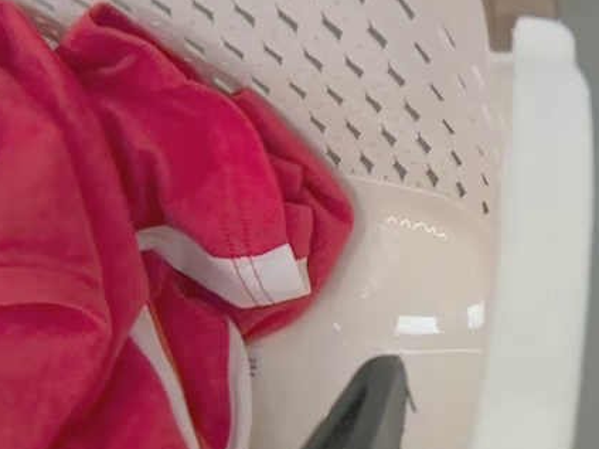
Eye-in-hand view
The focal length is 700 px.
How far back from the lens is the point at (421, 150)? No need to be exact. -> Looks like 20 cm.
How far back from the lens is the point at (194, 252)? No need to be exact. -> Looks like 23 cm.
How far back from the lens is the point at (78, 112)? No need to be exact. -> Looks like 21 cm.
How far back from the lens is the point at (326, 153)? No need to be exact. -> Looks like 23 cm.
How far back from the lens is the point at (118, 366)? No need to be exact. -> Looks like 20 cm.
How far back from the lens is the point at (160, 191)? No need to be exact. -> Looks like 22 cm.
